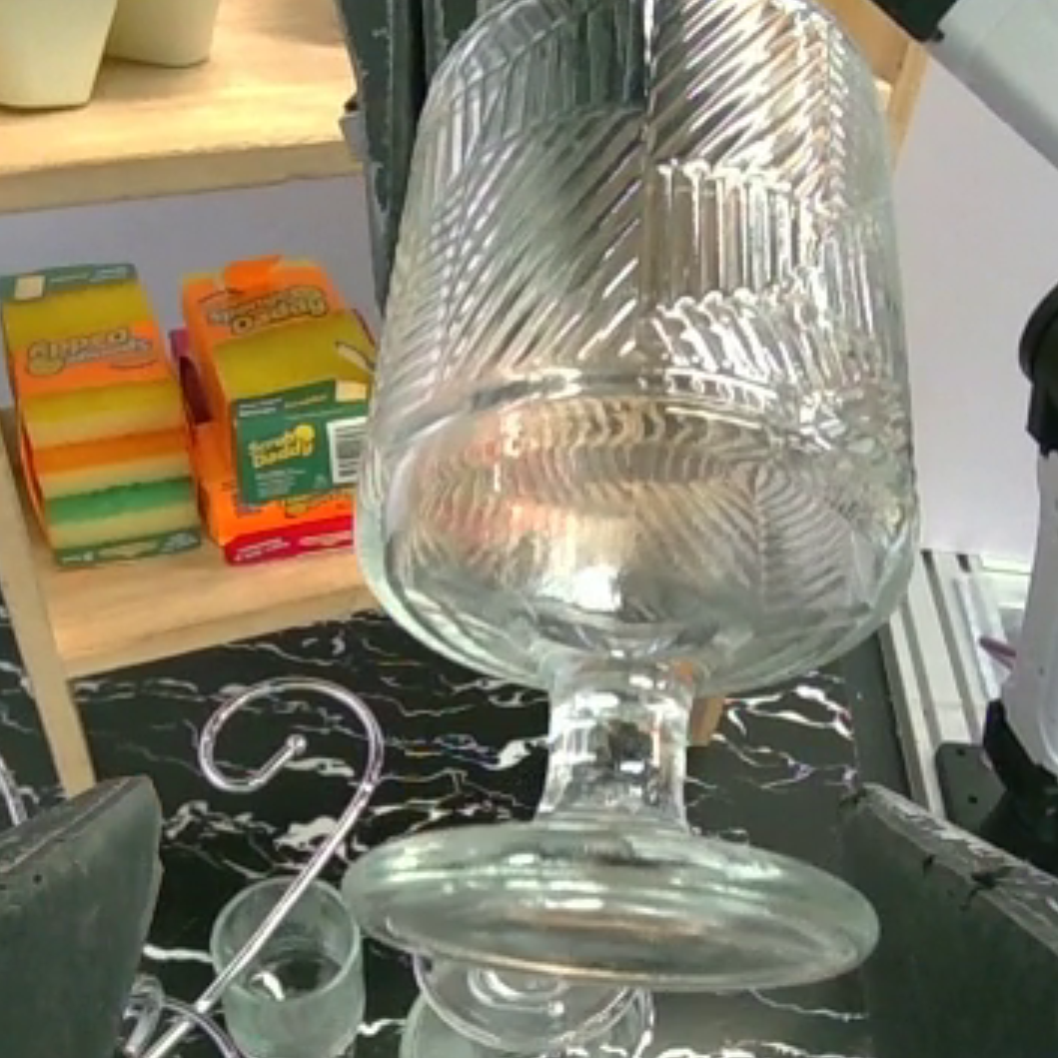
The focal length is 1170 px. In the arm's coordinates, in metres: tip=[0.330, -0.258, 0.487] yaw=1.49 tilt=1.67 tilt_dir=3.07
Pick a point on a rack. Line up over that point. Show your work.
Rack: pixel (250, 118)
Spot straight below the gripper: (489, 812)
Error right in the picture ~ -0.088 m
Error up in the picture ~ 0.329 m
Picture right, in the arm's axes = (cos(yaw), sin(yaw)) = (cos(1.49), sin(1.49)) = (0.081, 0.997)
Picture up, in the arm's axes = (-sin(yaw), cos(yaw)) = (-0.997, 0.081)
Move = error right * picture right + error up * picture up = -0.088 * (0.081, 0.997) + 0.329 * (-0.997, 0.081) = (-0.335, -0.061) m
Target = tip + move = (0.330, -0.258) + (-0.335, -0.061) = (-0.005, -0.319) m
Distance to move = sqrt((-0.335)**2 + (-0.061)**2) = 0.341 m
Already lined up (within 0.02 m)? 0.341 >= 0.02, so no
